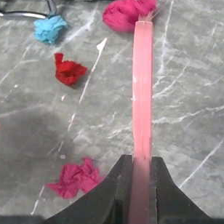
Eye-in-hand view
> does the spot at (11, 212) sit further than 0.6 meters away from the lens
no
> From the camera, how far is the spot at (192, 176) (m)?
~0.38 meters
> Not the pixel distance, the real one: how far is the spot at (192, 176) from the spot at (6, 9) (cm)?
~37 centimeters
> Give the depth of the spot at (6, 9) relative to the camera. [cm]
~51 centimeters
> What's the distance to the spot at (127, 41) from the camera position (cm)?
~45 centimeters
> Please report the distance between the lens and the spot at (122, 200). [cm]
~10 centimeters
